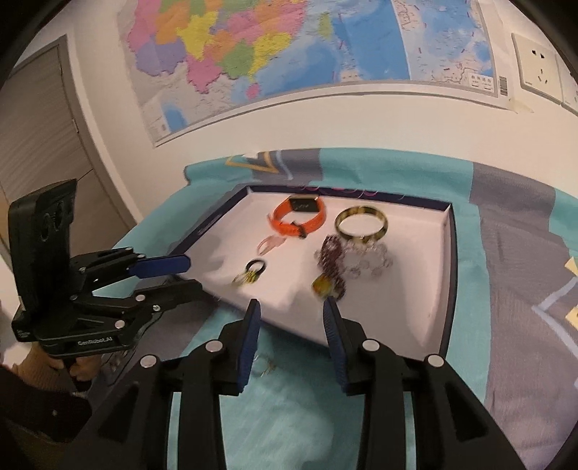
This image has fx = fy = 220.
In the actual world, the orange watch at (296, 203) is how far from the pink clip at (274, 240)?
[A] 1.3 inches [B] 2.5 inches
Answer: [B] 2.5 inches
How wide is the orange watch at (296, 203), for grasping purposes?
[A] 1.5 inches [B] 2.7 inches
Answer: [B] 2.7 inches
